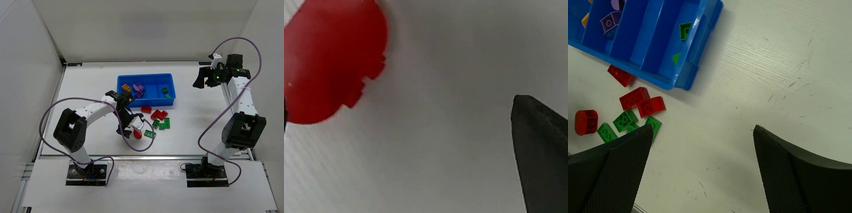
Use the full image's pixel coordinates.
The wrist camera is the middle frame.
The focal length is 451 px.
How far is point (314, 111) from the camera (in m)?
0.189
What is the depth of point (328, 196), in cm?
22.9
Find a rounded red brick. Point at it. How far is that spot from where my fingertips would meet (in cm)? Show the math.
Where the fingertips would meet: at (396, 105), depth ≈ 14.9 cm
Rounded red brick: at (324, 54), depth ≈ 18.4 cm
Ahead = object depth − fingertip depth = 18.4 − 14.9 = 3.5 cm
Right of the fingertips ≈ -3.1 cm
Down from the fingertips ≈ -1.7 cm
Straight-line distance = √(ahead² + right² + down²) = √(3.5² + (-3.1)² + (-1.7)²) = 5.0 cm
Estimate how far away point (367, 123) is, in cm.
22.3
